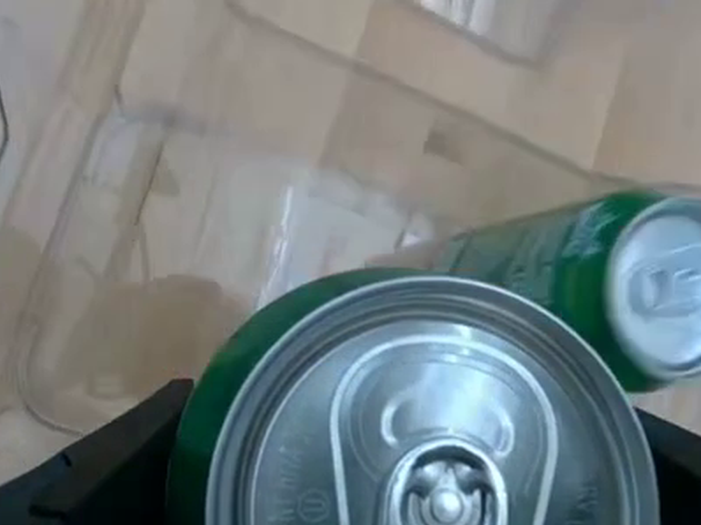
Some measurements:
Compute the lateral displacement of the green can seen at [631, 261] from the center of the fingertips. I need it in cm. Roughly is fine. 7 to the right
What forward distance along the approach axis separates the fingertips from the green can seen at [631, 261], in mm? 62
